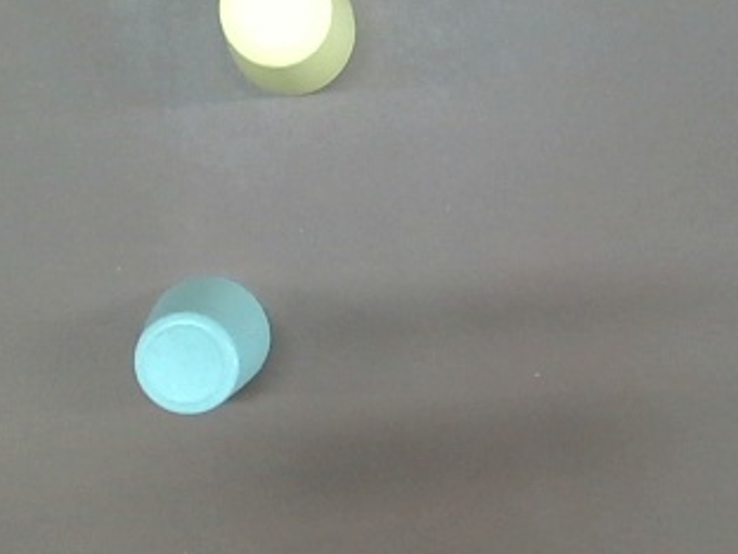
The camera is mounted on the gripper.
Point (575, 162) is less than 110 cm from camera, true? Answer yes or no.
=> Yes.
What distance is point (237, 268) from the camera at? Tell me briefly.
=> Depth: 56.5 cm.
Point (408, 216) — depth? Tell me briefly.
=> Approximately 55.9 cm.
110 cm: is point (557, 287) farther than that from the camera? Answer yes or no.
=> No.
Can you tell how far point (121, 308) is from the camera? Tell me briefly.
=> Point (121, 308) sits about 56.8 cm away.
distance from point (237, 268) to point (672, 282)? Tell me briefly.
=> 26.7 cm
